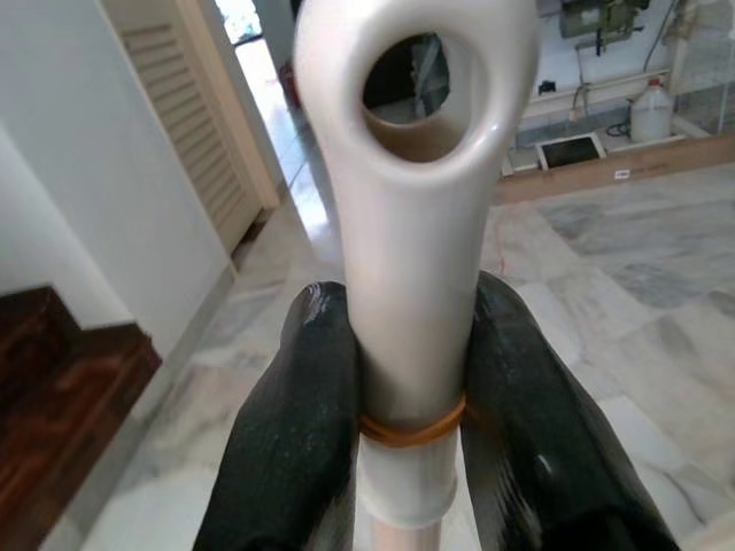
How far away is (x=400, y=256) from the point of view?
6.5 cm

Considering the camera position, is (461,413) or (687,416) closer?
(461,413)

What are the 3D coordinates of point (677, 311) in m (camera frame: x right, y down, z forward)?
(0.745, 0.090, 1.135)

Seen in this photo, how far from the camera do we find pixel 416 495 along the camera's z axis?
0.100m

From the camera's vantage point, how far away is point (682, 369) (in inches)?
39.32

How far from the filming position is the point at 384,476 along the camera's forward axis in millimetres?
96

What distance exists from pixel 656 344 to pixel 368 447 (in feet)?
3.883

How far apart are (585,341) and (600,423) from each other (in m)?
1.181

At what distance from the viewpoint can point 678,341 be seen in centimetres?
105.9

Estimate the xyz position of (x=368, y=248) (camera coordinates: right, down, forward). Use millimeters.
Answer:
(0, -4, 66)

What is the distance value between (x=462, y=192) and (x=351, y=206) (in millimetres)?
15

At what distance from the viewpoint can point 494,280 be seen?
0.113 metres

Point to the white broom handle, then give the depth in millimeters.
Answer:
(414, 218), 61 millimeters

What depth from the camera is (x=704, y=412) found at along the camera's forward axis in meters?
0.918

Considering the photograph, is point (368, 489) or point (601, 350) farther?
point (601, 350)

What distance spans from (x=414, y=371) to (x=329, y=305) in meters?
0.020

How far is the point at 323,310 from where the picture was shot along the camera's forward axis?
3.25 inches

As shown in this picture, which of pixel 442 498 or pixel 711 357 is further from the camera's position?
pixel 711 357
